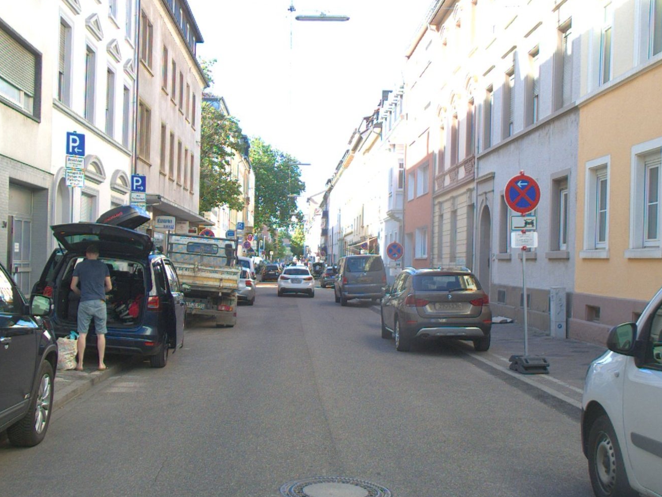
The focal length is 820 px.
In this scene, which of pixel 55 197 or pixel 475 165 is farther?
pixel 475 165

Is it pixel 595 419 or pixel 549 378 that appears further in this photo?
pixel 549 378

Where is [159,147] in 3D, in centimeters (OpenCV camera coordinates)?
(-737, -410, 3485)

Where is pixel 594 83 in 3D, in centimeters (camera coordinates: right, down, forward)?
(549, -328, 1728)

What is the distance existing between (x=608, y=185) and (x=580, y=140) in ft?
6.38

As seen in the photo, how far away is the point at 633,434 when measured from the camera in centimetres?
523

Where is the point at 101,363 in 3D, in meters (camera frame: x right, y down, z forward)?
(-3.25, 1.55, 11.42)

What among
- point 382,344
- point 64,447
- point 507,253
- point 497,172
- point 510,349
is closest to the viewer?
point 64,447

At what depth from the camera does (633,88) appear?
1520 cm

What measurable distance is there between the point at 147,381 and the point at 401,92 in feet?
122

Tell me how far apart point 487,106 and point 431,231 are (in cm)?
938

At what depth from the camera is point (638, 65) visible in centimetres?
1498

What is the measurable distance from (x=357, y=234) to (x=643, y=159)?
192ft

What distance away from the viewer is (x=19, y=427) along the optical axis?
6.70 metres

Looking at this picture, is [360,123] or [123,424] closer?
[123,424]

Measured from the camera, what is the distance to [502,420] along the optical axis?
341 inches

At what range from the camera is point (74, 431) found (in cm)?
762

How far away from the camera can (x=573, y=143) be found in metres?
18.3

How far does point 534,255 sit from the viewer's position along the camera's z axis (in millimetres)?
20750

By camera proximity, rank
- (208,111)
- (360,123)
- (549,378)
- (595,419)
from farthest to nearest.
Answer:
(360,123), (208,111), (549,378), (595,419)

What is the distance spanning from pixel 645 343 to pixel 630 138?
11098 millimetres

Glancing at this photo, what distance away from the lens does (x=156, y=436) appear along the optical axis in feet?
23.9

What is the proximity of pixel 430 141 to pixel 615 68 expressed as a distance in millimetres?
20003
